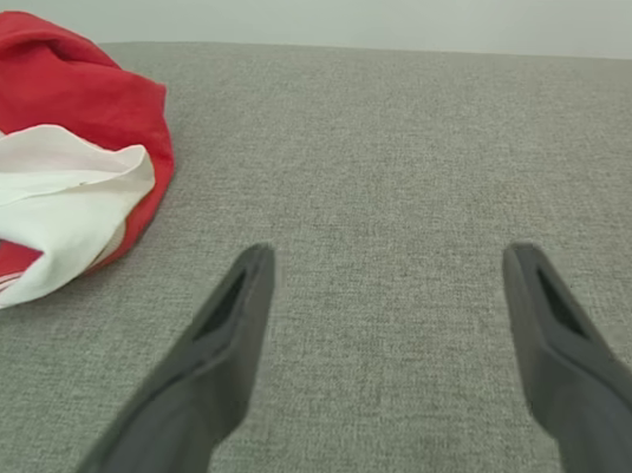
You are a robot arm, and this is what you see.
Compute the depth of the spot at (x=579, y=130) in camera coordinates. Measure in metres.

0.287 metres

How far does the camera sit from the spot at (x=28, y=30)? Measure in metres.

0.238 metres

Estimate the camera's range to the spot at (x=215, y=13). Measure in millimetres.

595 millimetres

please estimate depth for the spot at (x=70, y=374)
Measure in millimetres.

191 millimetres

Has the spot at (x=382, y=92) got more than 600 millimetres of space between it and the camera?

no

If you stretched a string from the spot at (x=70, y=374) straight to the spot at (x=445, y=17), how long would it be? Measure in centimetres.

50.2 centimetres

